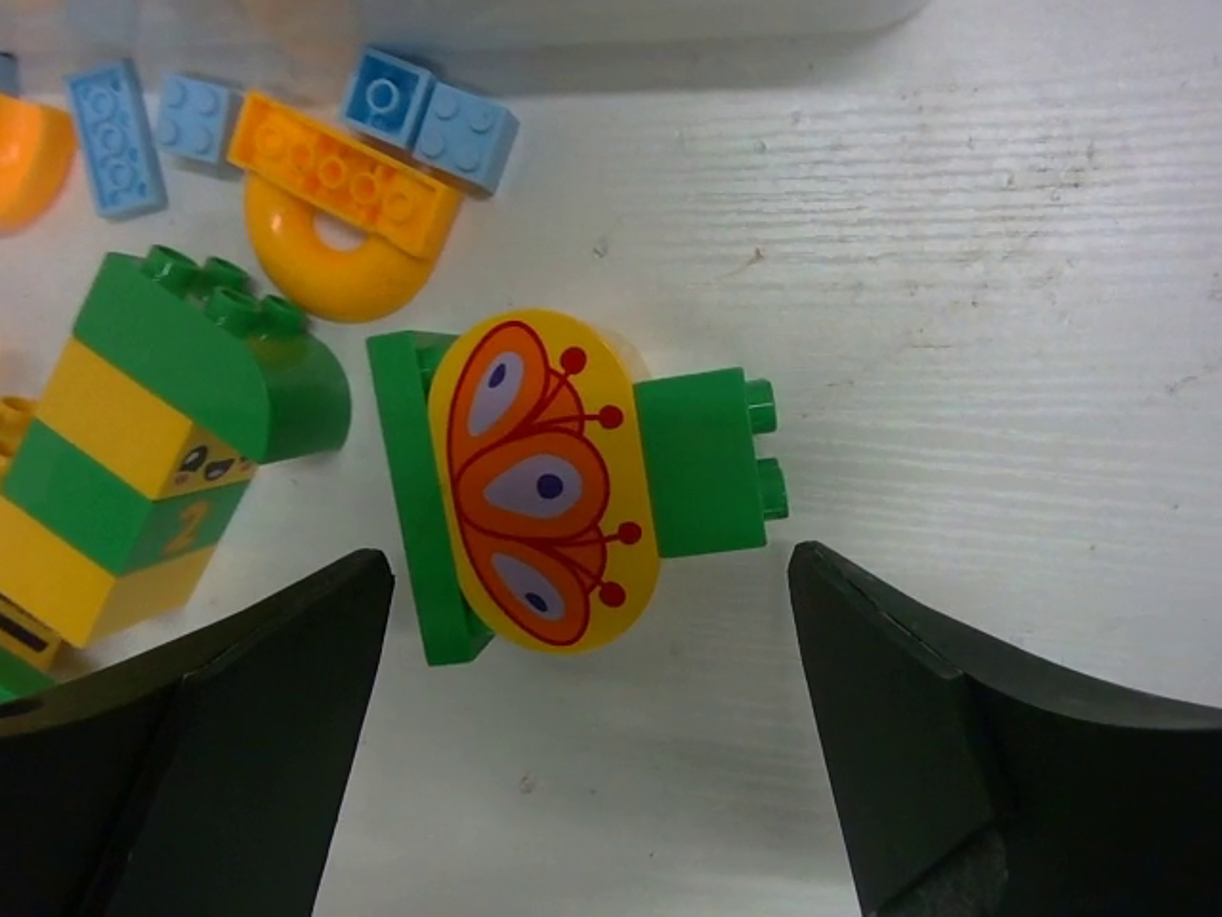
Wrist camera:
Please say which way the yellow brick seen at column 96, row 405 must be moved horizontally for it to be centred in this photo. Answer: right
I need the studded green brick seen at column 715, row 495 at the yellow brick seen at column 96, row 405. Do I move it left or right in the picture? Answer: left
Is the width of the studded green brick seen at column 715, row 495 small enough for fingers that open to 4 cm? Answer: yes
